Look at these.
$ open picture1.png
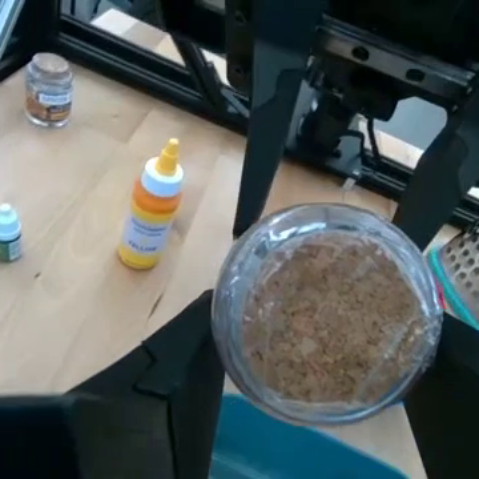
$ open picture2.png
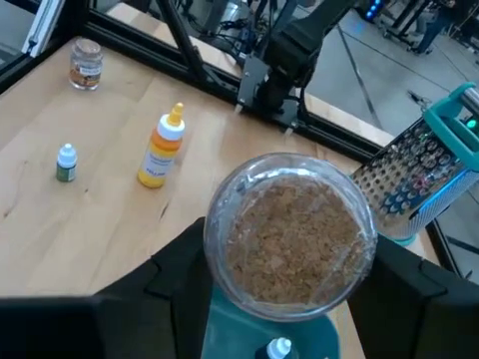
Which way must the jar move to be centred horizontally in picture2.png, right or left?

right

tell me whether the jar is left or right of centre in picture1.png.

left

